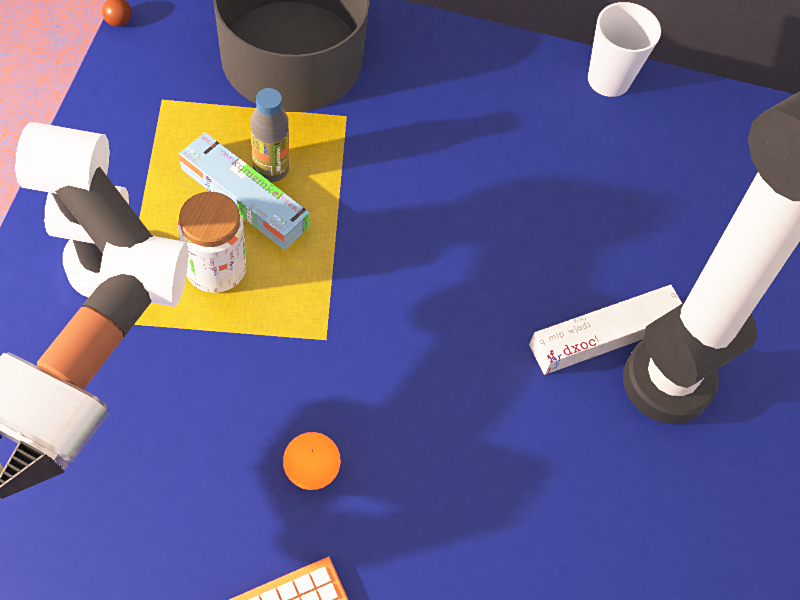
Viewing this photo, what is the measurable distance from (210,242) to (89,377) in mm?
233

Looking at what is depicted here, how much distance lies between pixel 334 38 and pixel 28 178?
0.58 meters

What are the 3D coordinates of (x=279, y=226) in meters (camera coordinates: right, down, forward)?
(-0.147, -0.090, 1.376)

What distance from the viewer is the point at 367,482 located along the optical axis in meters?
1.27

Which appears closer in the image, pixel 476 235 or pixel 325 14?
pixel 476 235

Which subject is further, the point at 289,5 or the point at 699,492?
the point at 289,5

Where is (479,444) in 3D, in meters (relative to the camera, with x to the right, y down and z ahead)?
(0.092, 0.167, 1.300)

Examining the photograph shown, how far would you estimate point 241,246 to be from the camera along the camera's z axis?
131.2 centimetres

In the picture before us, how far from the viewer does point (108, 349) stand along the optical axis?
111.0 centimetres

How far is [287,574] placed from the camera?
3.934 feet

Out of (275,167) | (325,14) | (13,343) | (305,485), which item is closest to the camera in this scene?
(305,485)

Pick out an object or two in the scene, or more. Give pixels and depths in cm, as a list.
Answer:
- bottle (270, 136): 136.2 cm
- box (245, 190): 139.7 cm

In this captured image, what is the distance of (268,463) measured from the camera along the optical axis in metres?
1.27

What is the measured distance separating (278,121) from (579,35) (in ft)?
2.13

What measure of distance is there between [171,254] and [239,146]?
1.232ft

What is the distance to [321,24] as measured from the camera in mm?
1574

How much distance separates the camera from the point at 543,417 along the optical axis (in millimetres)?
1323

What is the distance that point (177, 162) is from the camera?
1.45 meters
